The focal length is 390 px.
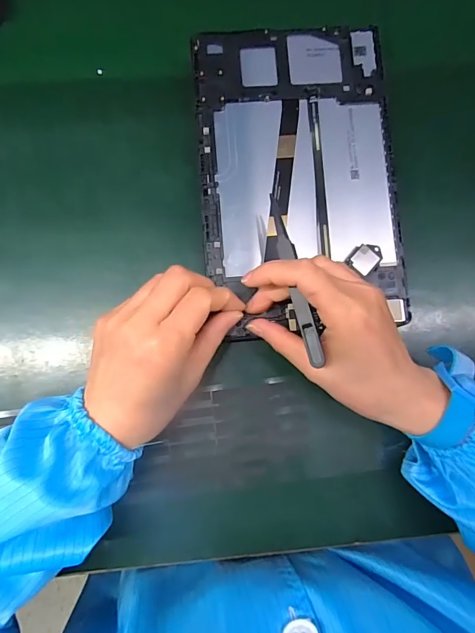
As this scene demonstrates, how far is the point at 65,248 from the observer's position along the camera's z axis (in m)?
0.316

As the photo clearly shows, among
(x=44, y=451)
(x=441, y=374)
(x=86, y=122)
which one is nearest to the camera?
(x=44, y=451)

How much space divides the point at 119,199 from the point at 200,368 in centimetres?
15.9

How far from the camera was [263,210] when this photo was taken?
30.3 cm

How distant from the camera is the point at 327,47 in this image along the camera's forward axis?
31.8 centimetres

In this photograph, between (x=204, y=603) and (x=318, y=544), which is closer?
(x=204, y=603)

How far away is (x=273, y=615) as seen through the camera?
229 mm

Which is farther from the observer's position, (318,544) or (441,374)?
(318,544)

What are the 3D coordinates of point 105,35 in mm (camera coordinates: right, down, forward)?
(-116, -247, 347)

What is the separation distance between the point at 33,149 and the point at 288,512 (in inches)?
14.30

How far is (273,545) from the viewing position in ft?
1.020

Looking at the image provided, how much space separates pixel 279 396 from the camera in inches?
13.41

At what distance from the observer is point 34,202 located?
0.316 m

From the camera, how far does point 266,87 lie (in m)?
0.312

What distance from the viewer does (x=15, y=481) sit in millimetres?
216

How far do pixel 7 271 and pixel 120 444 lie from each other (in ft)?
0.559

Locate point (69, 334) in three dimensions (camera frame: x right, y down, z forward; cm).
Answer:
(-13.4, 1.4, 31.4)

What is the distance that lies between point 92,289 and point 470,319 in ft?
1.021

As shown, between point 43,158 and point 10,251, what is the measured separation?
81 millimetres

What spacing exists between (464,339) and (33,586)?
35.6 cm

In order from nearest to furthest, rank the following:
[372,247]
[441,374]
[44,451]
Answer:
1. [44,451]
2. [441,374]
3. [372,247]

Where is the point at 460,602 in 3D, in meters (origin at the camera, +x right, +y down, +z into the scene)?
(0.131, 0.168, 0.232)

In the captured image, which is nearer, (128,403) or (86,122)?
(128,403)
